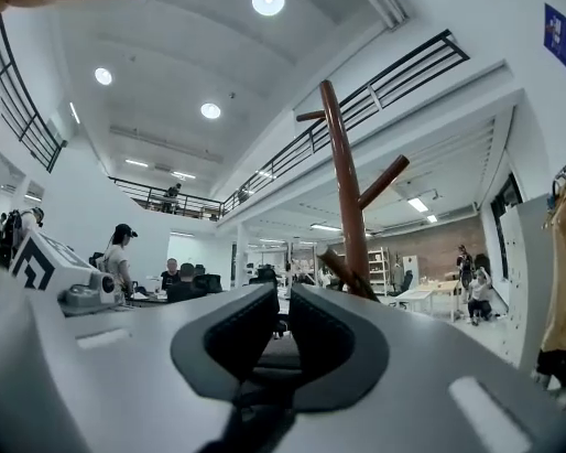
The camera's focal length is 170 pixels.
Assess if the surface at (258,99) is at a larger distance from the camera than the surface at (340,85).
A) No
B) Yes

B) Yes

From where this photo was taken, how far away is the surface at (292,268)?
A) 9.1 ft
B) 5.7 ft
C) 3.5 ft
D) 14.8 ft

A) 9.1 ft

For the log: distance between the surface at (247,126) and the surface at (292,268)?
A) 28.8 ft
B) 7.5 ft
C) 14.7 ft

C) 14.7 ft

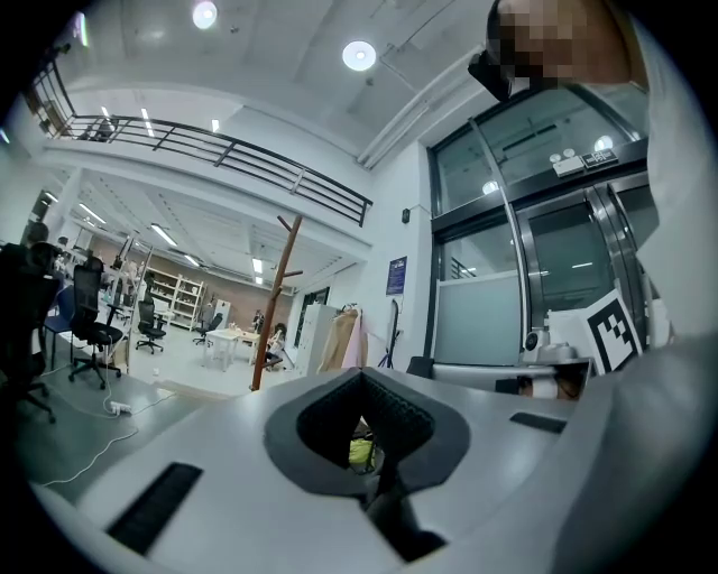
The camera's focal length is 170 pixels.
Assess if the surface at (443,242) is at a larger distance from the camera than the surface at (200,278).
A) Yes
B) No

B) No

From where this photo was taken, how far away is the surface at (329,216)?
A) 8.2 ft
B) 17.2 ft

A) 8.2 ft

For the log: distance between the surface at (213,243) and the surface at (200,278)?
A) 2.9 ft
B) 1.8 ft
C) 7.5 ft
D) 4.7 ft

C) 7.5 ft

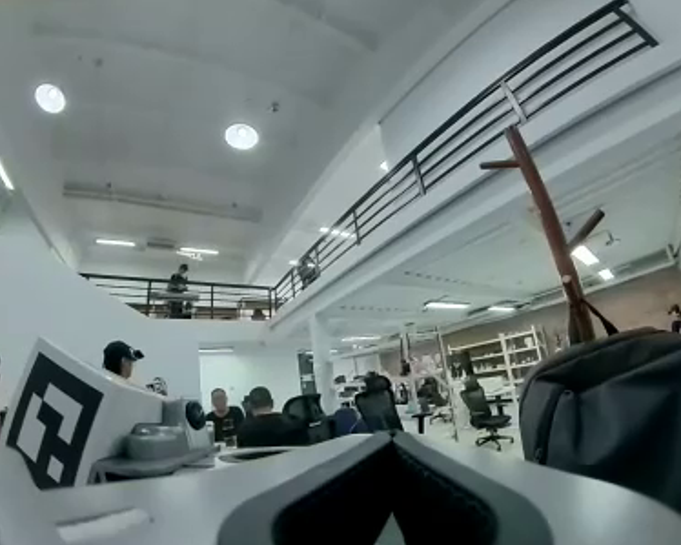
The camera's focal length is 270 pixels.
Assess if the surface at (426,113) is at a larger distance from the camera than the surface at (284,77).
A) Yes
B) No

B) No

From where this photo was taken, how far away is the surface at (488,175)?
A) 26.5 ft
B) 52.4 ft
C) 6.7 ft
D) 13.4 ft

C) 6.7 ft

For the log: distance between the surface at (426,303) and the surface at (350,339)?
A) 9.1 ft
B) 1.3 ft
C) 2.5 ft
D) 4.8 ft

D) 4.8 ft

